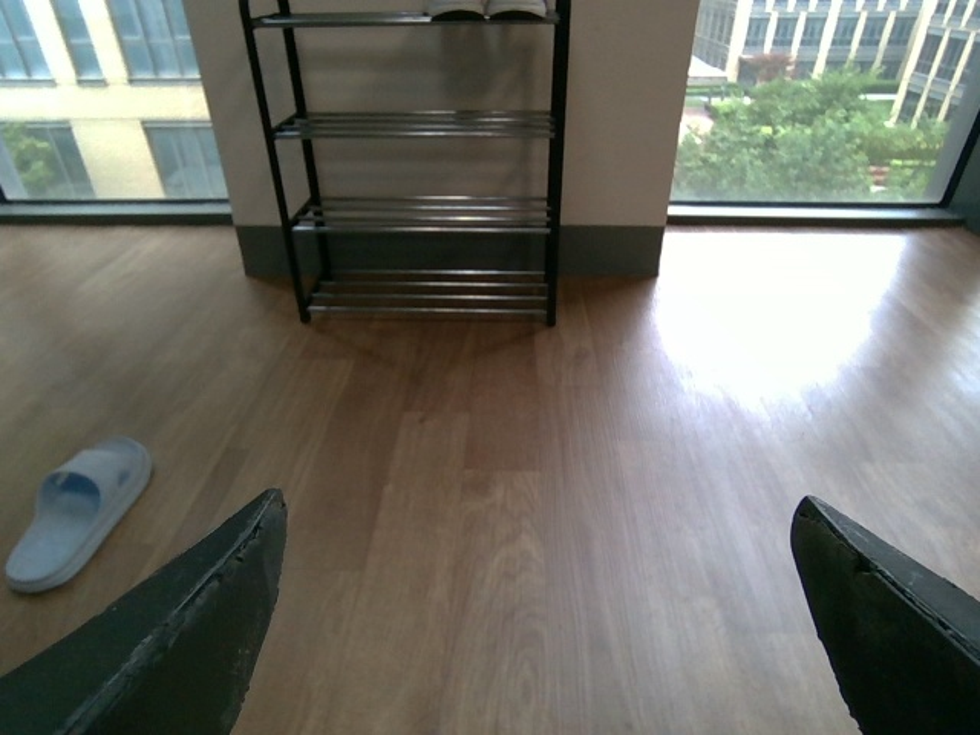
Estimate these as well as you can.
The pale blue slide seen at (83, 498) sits 77.5 cm from the camera.
